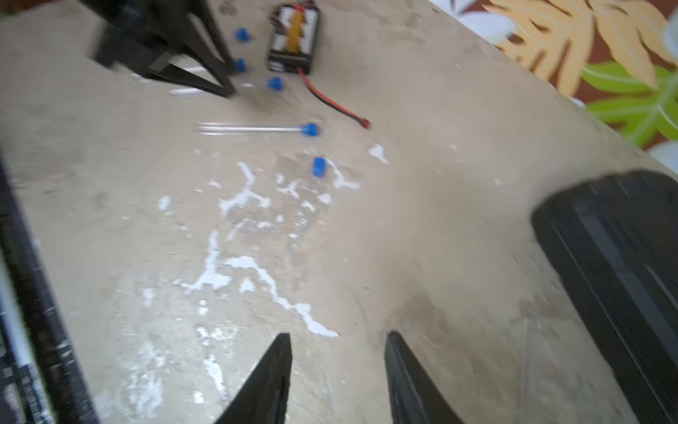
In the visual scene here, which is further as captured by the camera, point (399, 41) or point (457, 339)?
point (399, 41)

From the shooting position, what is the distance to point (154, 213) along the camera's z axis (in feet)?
0.909

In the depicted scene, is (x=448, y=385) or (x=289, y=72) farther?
(x=289, y=72)

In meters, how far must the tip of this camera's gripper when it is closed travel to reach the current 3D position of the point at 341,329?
0.159

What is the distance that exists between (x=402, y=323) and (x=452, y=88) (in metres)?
0.344

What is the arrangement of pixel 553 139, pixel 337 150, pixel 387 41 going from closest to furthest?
pixel 337 150
pixel 553 139
pixel 387 41

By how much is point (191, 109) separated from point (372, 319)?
13.94 inches

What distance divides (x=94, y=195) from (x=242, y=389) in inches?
13.58

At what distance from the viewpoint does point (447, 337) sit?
0.801 ft

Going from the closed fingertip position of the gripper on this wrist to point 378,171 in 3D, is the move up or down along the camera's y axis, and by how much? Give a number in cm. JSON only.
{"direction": "up", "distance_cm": 10.0}

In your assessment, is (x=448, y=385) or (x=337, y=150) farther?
(x=337, y=150)

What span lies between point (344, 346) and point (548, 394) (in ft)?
0.662

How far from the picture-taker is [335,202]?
29.5cm

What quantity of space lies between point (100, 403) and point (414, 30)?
0.625 metres

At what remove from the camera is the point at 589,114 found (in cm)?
38.1

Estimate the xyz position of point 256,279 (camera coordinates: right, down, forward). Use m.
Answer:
(-0.087, 0.068, 0.256)

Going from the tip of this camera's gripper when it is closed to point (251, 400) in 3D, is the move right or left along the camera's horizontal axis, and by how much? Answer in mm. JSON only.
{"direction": "left", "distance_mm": 23}

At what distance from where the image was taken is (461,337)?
24.5 centimetres

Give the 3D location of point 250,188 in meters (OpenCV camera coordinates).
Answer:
(-0.108, -0.026, 0.295)

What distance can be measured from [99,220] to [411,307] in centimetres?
36.2

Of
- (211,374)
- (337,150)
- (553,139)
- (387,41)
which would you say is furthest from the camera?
(387,41)

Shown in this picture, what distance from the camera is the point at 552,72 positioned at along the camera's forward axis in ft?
1.325

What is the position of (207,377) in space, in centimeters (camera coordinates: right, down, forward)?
(-12.1, 14.4, 22.1)

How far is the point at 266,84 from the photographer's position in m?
0.352

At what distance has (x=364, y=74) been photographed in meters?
0.382

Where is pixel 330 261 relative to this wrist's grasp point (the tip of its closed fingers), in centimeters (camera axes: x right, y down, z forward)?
(-0.8, 0.2, 17.2)

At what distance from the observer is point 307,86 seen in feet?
1.196
